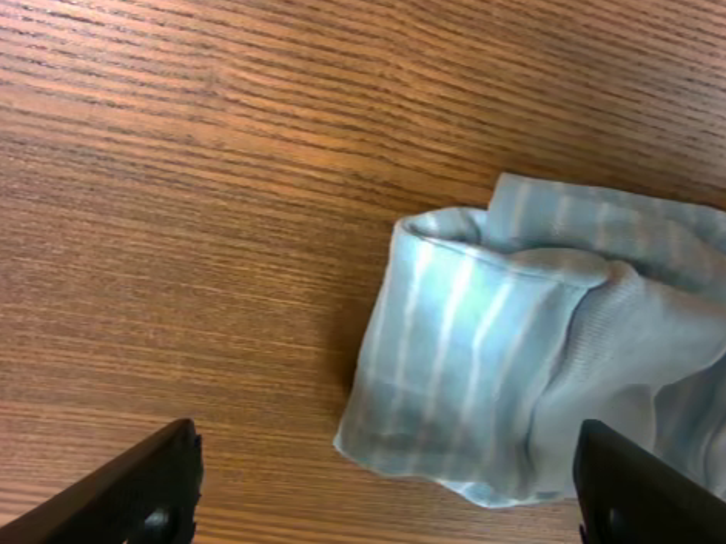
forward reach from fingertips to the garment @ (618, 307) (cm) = 3
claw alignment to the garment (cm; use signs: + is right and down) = (+5, -1)
